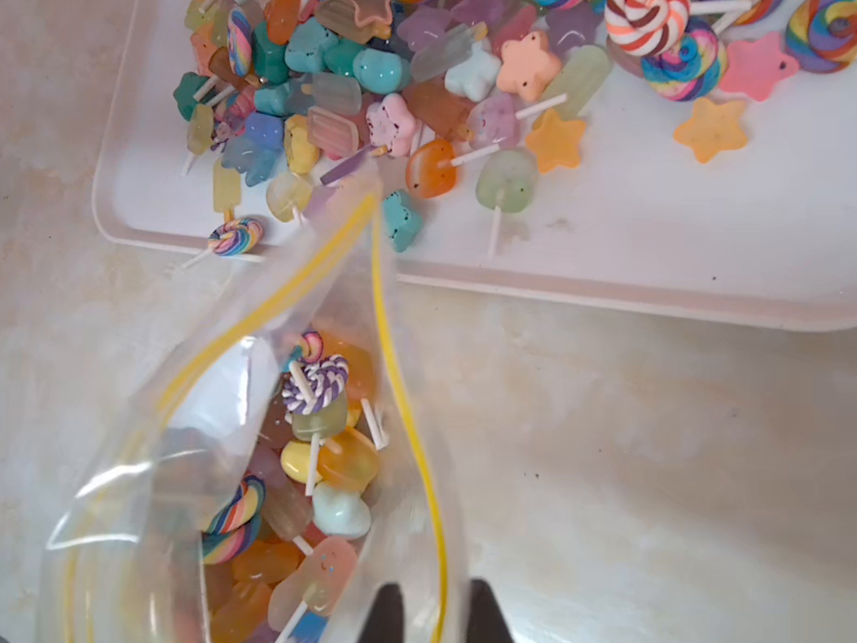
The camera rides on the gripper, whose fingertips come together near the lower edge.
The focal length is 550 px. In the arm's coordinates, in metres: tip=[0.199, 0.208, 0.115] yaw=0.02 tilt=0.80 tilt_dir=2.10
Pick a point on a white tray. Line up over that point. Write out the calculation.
White tray: at (806, 233)
Where the gripper would land: (565, 527)
Offset right in the picture ≈ 0.078 m
Offset up in the picture ≈ 0.085 m
Picture right, in the arm's axes = (cos(yaw), sin(yaw)) = (cos(0.02), sin(0.02)) = (1.000, 0.020)
Picture up, in the arm's axes = (-sin(yaw), cos(yaw)) = (-0.020, 1.000)
Move = offset right × picture right + offset up × picture up = 0.078 × (1.000, 0.020) + 0.085 × (-0.020, 1.000) = (0.076, 0.087) m
New position = tip + move = (0.199, 0.208) + (0.076, 0.087) = (0.275, 0.295) m
Distance to move = √(0.076² + 0.087²) = 0.116 m
Already lined up (within 0.02 m)? 0.116 ≥ 0.02, so no
